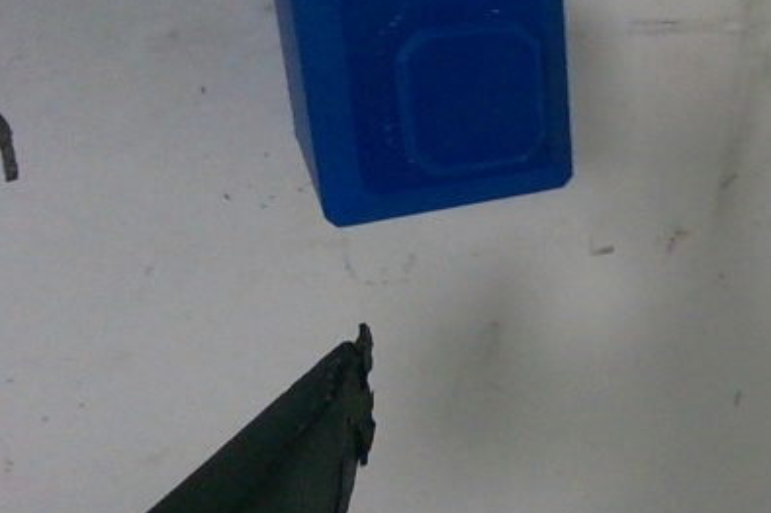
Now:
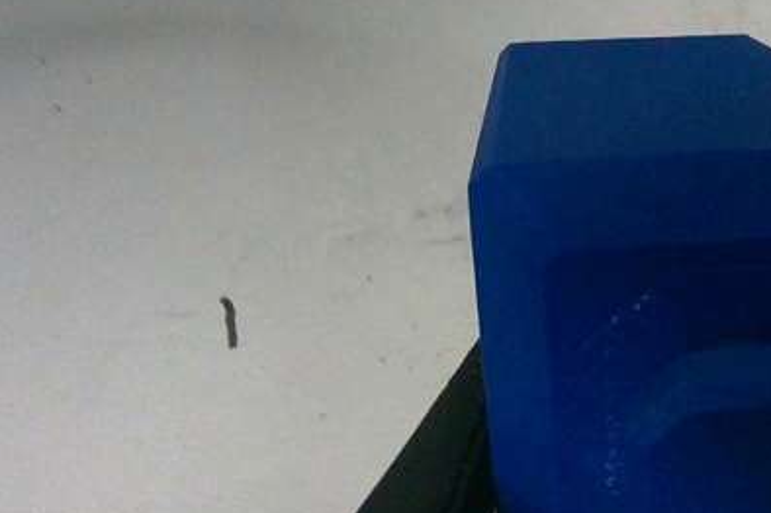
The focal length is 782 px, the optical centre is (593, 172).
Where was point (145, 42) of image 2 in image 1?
out of view
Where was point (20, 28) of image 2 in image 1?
out of view
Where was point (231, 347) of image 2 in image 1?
[13, 181]
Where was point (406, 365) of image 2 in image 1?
[258, 204]
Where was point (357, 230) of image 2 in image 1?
[184, 26]
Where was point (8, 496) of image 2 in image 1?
out of view
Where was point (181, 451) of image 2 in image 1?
out of view
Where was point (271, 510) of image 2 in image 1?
[86, 392]
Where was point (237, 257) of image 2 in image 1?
[12, 57]
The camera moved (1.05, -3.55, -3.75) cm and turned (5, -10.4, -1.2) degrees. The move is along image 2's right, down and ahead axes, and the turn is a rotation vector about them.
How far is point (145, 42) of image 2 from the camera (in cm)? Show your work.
Match in image 1: out of view, so can't triangulate
Depth by eye ≈ 20.5 cm
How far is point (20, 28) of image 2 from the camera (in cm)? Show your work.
Match in image 1: out of view, so can't triangulate
Depth by eye ≈ 19.7 cm
